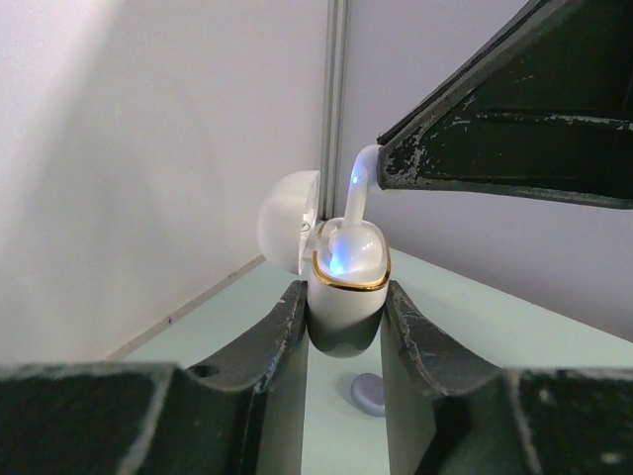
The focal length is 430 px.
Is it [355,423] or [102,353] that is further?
[102,353]

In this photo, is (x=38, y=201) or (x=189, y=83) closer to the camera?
(x=38, y=201)

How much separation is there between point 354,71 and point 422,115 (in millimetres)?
728

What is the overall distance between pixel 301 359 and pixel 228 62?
59.3cm

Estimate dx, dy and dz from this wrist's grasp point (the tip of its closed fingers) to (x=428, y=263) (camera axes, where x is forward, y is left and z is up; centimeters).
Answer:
(66.6, -20.8, -3.2)

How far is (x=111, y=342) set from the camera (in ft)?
2.017

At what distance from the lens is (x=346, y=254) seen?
0.115 m

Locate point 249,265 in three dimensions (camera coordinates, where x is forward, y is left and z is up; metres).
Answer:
(0.800, 0.121, -0.052)

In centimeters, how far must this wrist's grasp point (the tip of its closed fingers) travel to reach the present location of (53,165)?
44.7

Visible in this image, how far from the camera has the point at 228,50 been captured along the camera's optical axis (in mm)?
612

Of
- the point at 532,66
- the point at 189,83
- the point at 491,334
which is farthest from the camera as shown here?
the point at 491,334

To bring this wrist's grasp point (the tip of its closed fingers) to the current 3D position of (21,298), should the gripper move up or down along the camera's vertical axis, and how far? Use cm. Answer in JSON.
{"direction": "down", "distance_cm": 4.8}

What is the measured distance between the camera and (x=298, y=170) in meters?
0.846

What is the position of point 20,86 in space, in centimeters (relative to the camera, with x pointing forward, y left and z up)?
(42.7, 27.9, 14.3)

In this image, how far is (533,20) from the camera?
0.378ft

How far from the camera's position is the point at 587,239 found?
0.677m

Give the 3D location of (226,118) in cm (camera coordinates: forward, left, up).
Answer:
(65.2, 13.2, 17.9)

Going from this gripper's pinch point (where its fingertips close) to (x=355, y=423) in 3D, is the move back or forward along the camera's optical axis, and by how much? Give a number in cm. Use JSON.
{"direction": "forward", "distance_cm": 37.3}

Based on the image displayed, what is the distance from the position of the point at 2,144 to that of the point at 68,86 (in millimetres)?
86

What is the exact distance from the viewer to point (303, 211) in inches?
4.66

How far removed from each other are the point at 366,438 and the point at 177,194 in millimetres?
414

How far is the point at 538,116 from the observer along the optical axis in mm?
120

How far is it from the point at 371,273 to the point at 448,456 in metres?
0.064

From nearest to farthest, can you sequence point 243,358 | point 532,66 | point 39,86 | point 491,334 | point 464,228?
1. point 243,358
2. point 532,66
3. point 39,86
4. point 491,334
5. point 464,228

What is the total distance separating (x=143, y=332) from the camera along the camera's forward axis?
0.655 m

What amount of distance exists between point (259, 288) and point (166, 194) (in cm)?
22.3
